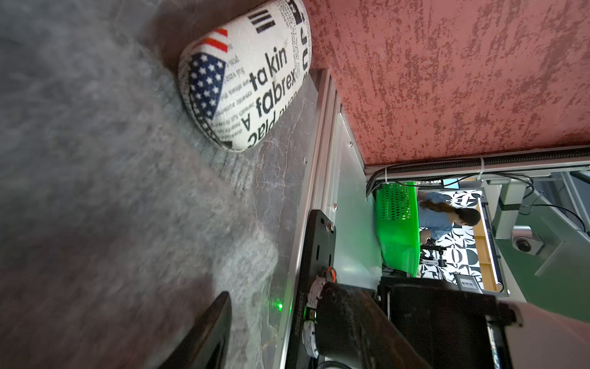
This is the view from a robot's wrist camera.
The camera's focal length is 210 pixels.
> how far behind the surface at x=76, y=198, depth-wise, is the surface at x=511, y=331? Reply in plain English.
The surface at x=511, y=331 is 0.049 meters farther back.
> How far from the surface at x=458, y=354 is the surface at x=146, y=155? Reply in plain English.
0.206 meters or so.
> I want to know how far the surface at x=503, y=71 is from the camera. Reply in plain English.
Looks like 0.282 meters.
> Range to the surface at x=458, y=354? Reply in plain English.
Maybe 0.127 meters.
> Give me the range from the camera to the surface at x=195, y=213. Reply in plain English.
Approximately 0.117 meters.
